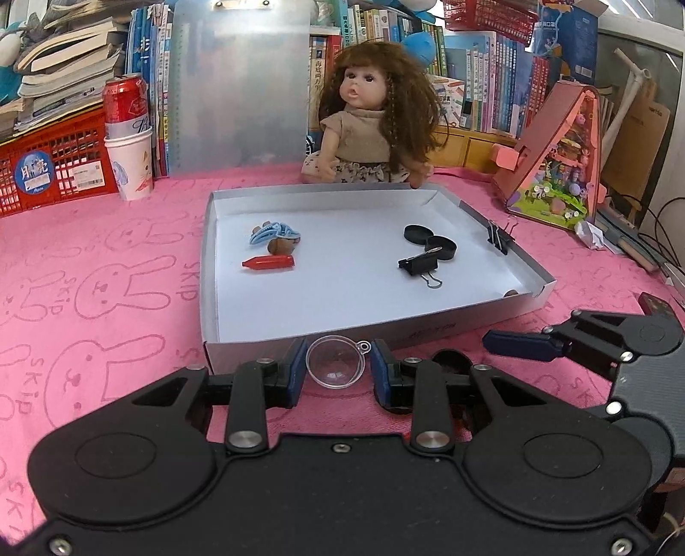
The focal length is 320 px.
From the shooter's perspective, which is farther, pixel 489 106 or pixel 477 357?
pixel 489 106

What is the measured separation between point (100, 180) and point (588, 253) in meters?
0.793

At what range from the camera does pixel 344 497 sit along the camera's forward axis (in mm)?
45

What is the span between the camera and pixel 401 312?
252mm

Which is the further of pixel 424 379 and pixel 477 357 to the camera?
pixel 477 357

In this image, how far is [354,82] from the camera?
0.378m

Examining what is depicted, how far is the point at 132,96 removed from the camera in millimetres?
306

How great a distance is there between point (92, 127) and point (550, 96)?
75.2 centimetres

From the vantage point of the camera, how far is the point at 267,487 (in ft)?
0.152

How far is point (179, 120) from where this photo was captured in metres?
0.415

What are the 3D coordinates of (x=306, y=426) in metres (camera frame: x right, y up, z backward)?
(-0.020, -0.090, -0.167)

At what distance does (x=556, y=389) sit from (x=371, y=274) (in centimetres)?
19.2

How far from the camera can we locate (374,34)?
18.47 inches

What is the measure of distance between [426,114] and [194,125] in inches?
13.75

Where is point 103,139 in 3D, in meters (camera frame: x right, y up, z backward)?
(-0.371, 0.203, -0.364)

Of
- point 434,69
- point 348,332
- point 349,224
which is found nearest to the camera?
point 348,332

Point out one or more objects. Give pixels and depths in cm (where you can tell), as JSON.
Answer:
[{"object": "clear plastic half-dome", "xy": [336, 362]}, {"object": "shallow grey box", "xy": [531, 295], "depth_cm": 24.3}]

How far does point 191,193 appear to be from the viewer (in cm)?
41.2
